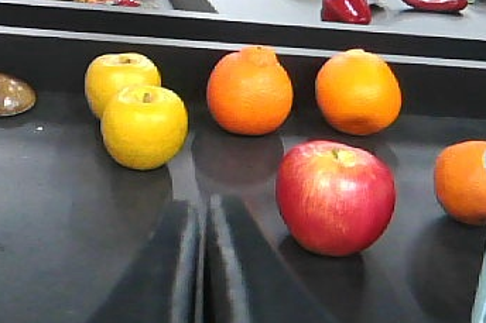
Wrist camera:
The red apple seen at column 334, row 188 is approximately nine centimetres in width.
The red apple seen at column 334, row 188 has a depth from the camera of fifty-five centimetres.
